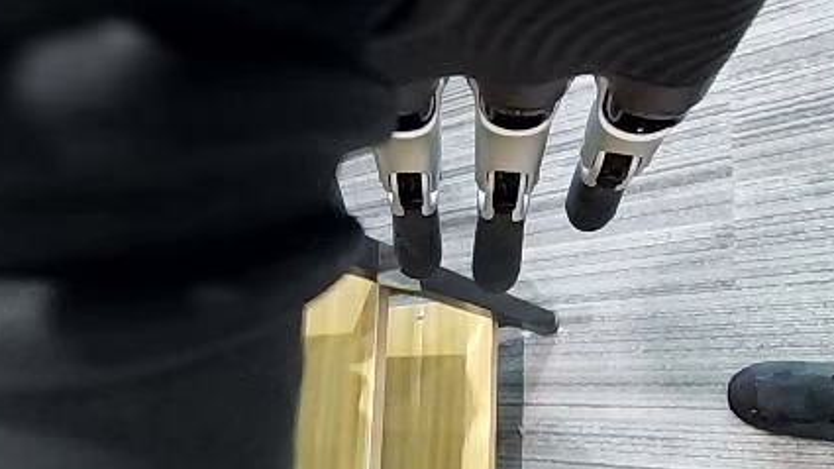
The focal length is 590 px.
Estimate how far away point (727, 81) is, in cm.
59.5
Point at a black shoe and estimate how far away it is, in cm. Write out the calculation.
Location: (799, 399)
Endpoints: (805, 362), (805, 436)
Size in the image = 436 - 362 = 74 px
Real size ~ 6.3 cm
Depth = focal length * real size / size in the image = 590 * 6.3 / 74 = 50.2 cm
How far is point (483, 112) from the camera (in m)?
0.115
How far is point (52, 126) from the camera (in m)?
0.038
